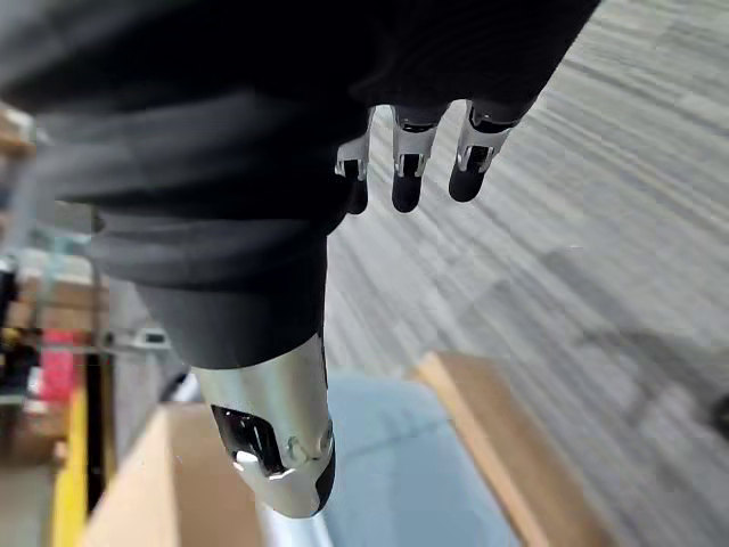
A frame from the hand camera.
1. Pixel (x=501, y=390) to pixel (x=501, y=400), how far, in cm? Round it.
3 centimeters
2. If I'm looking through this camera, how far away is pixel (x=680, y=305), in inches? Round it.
19 inches
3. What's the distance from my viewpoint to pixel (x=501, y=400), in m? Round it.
0.57 meters
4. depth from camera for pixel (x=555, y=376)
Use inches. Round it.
22 inches
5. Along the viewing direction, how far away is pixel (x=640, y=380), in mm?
496 millimeters
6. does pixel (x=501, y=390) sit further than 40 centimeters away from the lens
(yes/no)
yes
